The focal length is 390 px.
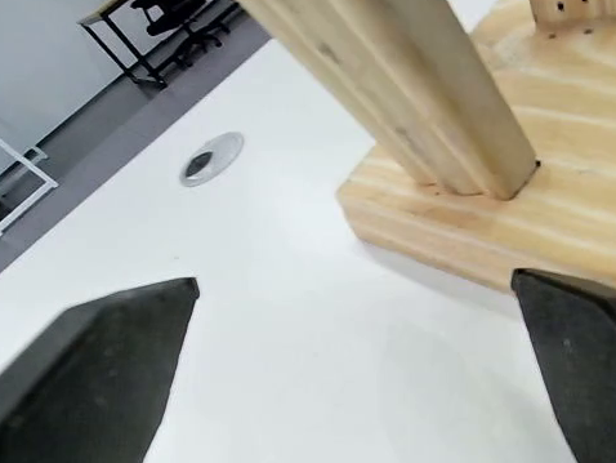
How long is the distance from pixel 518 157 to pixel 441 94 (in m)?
0.041

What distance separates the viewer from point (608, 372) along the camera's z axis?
60 millimetres

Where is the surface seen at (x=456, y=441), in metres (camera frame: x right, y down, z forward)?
(0.047, 0.066, 0.115)

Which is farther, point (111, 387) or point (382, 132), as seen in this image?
point (382, 132)

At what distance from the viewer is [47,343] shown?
0.205 feet

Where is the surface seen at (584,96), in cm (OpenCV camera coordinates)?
(10.5, -5.1, 14.9)

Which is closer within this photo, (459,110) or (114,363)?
(114,363)

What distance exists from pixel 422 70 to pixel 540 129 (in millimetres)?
74

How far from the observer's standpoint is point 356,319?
6.66 inches

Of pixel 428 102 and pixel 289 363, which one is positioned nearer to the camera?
pixel 428 102

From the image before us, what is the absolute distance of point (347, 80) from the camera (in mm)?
123

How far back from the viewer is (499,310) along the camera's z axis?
139 millimetres

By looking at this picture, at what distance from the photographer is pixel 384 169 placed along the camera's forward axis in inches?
7.32

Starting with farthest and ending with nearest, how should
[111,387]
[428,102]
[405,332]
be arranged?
[405,332], [428,102], [111,387]

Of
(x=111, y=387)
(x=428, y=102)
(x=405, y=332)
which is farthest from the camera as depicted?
(x=405, y=332)

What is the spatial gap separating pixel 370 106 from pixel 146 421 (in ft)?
0.351

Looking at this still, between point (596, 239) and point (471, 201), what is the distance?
0.141ft

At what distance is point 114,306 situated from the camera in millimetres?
71

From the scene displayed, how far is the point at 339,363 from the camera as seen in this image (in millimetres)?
157

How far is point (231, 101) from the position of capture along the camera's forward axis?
0.453 meters

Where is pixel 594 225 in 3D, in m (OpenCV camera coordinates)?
(0.085, -0.002, 0.112)

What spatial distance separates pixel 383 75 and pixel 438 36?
0.016 meters

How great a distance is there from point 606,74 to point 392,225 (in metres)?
0.099
